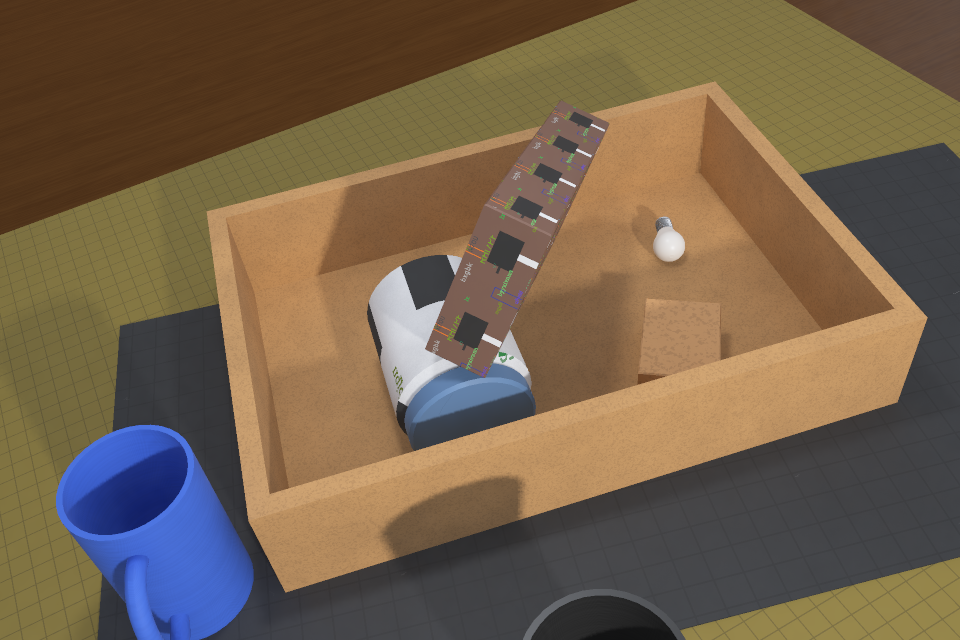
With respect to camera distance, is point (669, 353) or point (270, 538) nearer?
point (270, 538)

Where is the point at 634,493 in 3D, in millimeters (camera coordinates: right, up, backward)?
(90, -101, -545)

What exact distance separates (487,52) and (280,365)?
1.581 m

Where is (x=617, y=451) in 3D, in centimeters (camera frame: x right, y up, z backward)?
(7.6, -7.3, -52.1)

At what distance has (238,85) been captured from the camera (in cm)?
209.0

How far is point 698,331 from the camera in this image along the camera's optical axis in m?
0.582

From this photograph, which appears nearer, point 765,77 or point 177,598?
point 177,598

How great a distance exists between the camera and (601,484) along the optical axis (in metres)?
0.540

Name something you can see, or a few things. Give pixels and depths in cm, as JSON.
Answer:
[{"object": "jar", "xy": [431, 379], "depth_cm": 52.0}, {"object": "box", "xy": [678, 337], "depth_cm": 58.0}]

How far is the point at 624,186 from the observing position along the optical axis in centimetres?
72.4

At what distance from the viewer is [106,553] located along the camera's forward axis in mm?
441

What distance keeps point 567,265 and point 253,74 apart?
5.354 ft

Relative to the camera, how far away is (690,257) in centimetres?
67.2

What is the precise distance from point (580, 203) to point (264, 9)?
72.69 inches

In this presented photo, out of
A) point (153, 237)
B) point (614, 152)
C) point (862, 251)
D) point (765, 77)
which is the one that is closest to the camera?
point (862, 251)

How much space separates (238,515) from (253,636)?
3.15 inches

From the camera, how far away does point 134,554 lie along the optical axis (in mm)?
442

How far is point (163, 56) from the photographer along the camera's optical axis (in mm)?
2214
